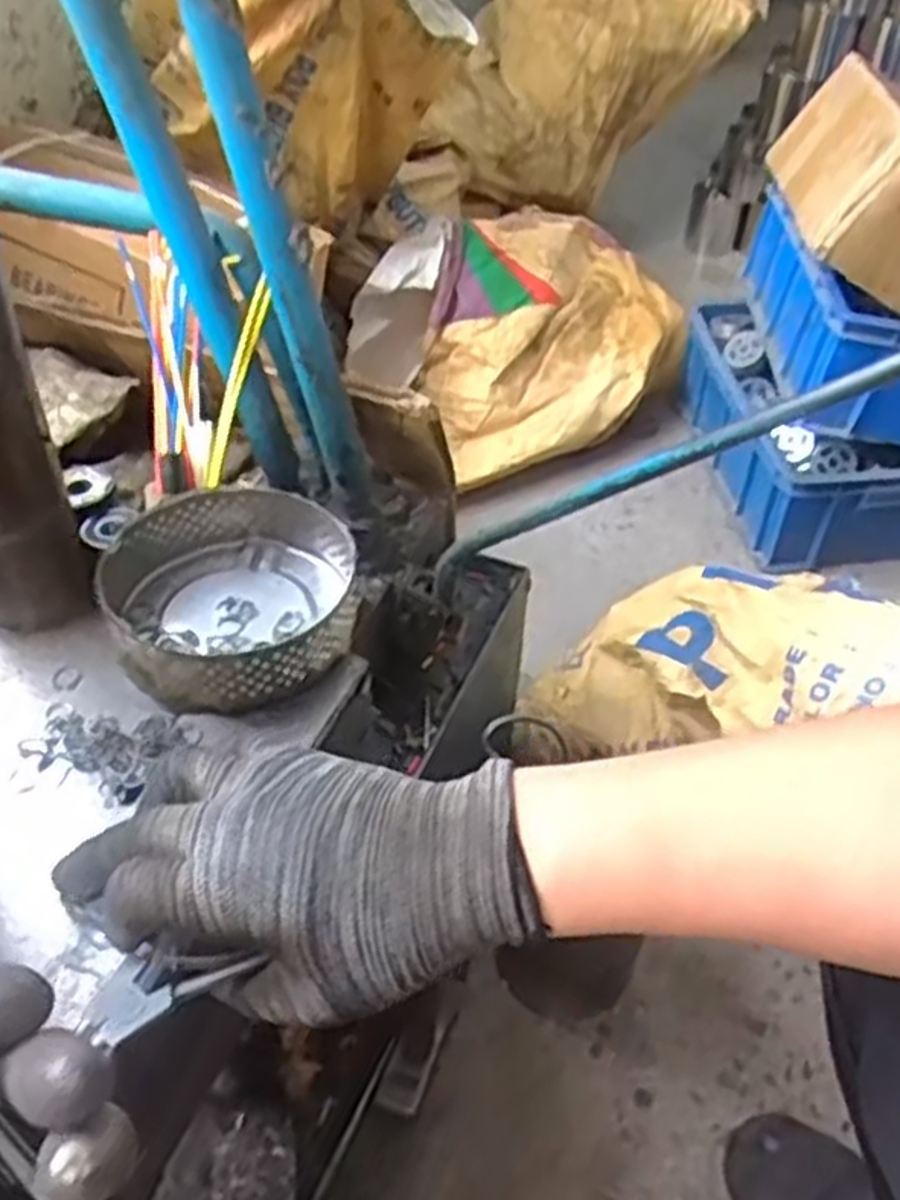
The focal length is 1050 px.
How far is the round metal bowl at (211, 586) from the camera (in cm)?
54.6
